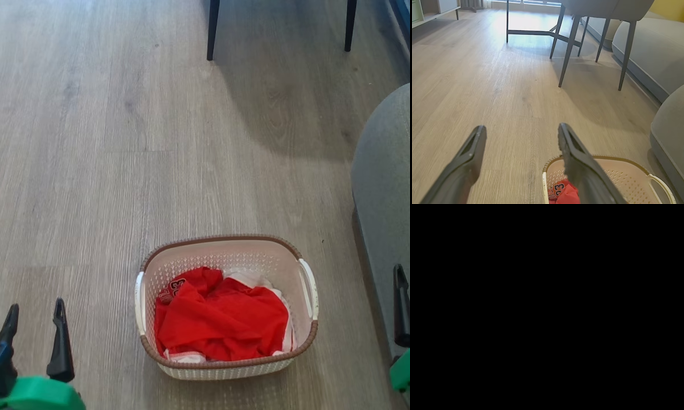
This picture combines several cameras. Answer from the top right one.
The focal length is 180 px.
[request] Could you tell me how far apart point column 521, row 103 and point column 579, row 59 really are? Tell me briefly.
[reply] roughly 0.84 metres
[request] how far is it point column 485, row 12 to point column 482, row 57
Tell me briefly.
[reply] I get 1.93 metres.
[request] Less than 1 metre between the lens and point column 579, row 59? (Y/N)
[reply] N.
